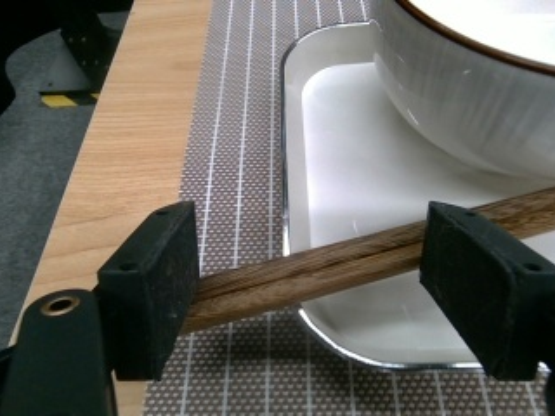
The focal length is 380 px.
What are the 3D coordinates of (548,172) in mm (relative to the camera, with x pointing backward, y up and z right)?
(-104, 10, 75)

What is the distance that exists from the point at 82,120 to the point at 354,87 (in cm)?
108.2

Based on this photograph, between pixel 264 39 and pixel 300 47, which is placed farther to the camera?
pixel 264 39

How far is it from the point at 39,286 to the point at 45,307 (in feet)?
0.293

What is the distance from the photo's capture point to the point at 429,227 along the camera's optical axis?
0.094 m

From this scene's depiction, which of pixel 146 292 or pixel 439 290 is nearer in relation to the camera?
pixel 146 292

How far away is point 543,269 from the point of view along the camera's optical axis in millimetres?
65

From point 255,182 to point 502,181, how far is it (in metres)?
0.095

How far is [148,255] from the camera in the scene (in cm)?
7.1

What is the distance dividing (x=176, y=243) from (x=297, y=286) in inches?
1.21

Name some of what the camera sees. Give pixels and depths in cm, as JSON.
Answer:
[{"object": "white tray", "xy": [293, 182], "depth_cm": 13.8}, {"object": "white bowl", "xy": [514, 96], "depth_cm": 8.5}]

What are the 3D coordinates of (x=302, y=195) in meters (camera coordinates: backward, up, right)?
(-0.142, 0.005, 0.009)

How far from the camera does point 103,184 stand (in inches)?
6.31

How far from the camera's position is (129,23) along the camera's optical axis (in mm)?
221

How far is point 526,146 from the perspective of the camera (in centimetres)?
9.5

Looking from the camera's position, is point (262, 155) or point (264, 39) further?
point (264, 39)

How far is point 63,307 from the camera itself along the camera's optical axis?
0.215ft

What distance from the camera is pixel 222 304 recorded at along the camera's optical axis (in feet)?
0.296
